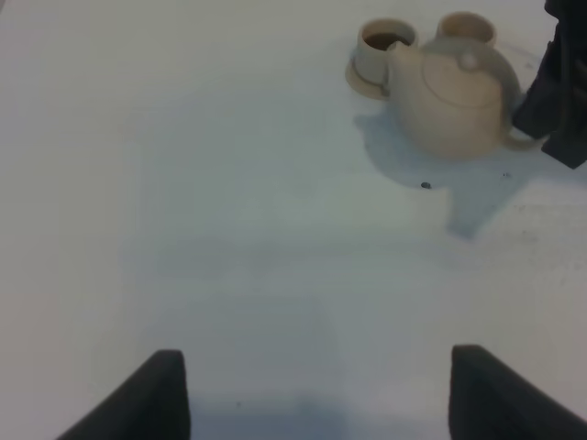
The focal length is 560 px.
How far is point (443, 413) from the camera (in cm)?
28.9
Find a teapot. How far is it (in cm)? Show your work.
Pixel: (453, 89)
Edges: (391, 106), (519, 87)
Apparent size = sqrt((519 - 391)^2 + (106 - 87)^2) = 129 px
True size: about 7.6 cm
Depth = focal length * true size / apparent size = 560 * 7.6 / 129 = 33.0 cm
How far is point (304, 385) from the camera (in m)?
0.296
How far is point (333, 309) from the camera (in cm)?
32.2
